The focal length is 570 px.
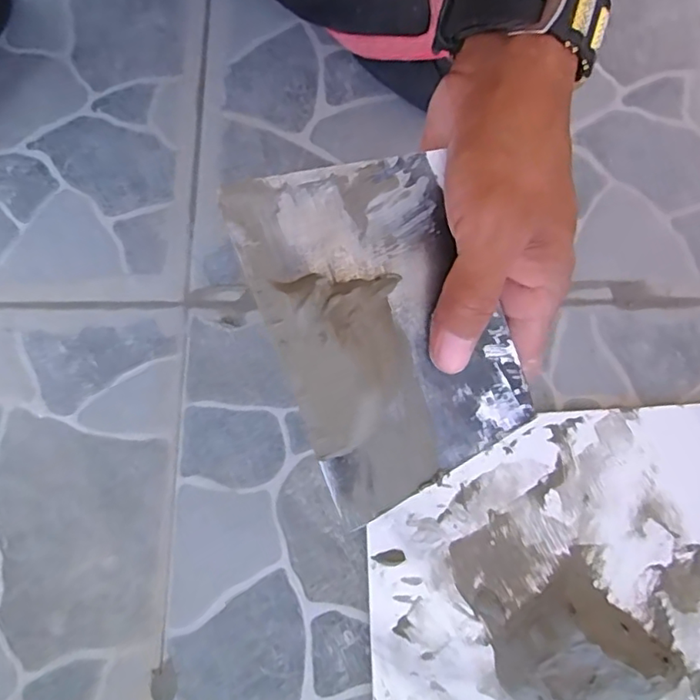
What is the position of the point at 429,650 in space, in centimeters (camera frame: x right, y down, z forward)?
(4.9, 18.1, 34.9)

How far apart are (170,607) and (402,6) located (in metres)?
0.43

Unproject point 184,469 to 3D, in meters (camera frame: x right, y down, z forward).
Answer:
(-0.109, 0.078, 0.390)

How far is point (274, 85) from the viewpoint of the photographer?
43.7 centimetres

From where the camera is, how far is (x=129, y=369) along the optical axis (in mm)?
406

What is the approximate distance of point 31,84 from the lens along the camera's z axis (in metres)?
0.46

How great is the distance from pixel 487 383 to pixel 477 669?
20.6 cm

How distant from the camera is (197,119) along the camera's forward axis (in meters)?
0.44

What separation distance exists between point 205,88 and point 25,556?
352 mm

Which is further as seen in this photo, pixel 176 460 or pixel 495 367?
pixel 176 460

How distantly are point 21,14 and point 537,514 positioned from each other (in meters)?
0.55

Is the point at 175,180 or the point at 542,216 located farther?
the point at 175,180

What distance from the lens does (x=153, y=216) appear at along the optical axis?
1.399ft

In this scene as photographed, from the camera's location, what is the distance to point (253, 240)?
0.22 meters

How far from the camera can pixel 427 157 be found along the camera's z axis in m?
0.23

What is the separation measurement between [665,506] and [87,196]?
0.45 metres

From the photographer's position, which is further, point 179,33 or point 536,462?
point 179,33

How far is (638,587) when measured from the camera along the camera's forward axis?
13.61 inches

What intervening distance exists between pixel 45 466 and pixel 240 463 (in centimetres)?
13.2

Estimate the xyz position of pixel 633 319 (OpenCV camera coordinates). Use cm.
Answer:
(19.5, -2.1, 38.0)

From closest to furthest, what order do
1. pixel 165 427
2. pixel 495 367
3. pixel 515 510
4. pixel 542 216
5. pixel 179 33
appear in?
pixel 542 216
pixel 495 367
pixel 515 510
pixel 165 427
pixel 179 33

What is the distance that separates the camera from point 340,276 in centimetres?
22.5

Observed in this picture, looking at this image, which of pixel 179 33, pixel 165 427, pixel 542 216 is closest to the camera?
pixel 542 216
